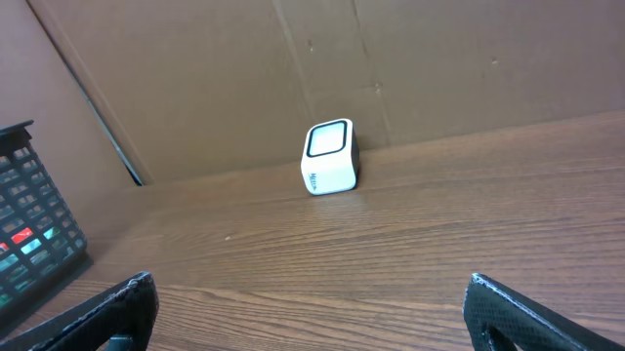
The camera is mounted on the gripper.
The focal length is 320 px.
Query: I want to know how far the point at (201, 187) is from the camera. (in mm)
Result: ~797 mm.
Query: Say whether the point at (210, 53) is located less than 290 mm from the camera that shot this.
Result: No.
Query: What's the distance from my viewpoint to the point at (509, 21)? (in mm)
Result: ~467 mm.
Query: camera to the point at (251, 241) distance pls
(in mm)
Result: ~494 mm.
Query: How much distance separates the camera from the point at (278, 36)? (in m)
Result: ~0.618 m.
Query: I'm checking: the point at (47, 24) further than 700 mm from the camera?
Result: Yes.
